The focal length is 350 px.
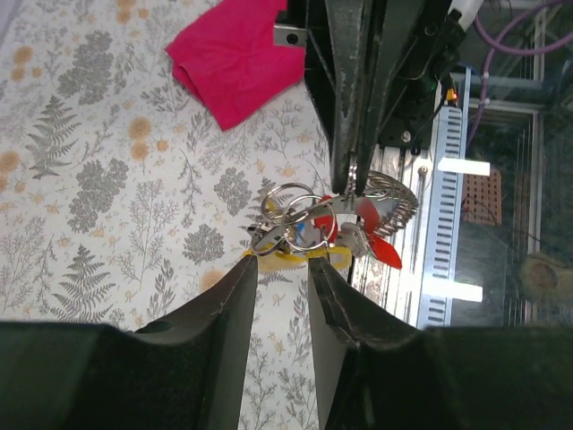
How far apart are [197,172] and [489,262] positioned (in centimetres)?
42.8

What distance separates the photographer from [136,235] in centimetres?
51.9

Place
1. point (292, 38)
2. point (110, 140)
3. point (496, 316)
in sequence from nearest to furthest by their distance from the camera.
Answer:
point (292, 38)
point (496, 316)
point (110, 140)

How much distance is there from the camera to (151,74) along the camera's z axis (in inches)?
23.18

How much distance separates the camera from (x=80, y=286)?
510 millimetres

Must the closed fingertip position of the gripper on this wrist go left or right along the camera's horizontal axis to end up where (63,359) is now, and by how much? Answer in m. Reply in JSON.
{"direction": "left", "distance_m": 0.017}

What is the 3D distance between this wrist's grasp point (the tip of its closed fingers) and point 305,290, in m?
0.33

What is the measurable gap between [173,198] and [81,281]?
183mm

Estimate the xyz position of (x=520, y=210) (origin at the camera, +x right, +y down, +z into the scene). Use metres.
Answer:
(0.310, -0.013, 0.460)

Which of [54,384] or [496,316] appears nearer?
[54,384]

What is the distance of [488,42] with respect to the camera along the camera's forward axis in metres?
0.51

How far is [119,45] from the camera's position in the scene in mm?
614

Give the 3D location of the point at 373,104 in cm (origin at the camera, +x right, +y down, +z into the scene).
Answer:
(3.0, -4.1, 12.3)

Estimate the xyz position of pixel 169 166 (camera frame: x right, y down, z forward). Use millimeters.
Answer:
(-185, -83, 540)

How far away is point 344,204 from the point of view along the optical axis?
0.14 m

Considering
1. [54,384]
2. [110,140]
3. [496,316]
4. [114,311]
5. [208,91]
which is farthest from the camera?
[110,140]

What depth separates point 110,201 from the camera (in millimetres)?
538

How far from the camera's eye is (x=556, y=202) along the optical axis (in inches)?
18.01

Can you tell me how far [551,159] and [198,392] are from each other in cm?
56.9

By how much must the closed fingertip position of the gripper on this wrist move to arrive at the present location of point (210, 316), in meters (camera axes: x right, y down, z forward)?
(-0.014, 0.004, -0.068)

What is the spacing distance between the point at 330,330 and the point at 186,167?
49.3cm

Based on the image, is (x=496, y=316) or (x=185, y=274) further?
(x=185, y=274)

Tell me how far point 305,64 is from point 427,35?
57mm

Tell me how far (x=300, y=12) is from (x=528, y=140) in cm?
45.4

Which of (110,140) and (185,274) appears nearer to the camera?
(185,274)

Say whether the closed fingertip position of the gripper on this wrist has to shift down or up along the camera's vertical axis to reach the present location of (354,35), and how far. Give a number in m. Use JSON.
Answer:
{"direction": "up", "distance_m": 0.082}

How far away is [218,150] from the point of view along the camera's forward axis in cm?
53.7
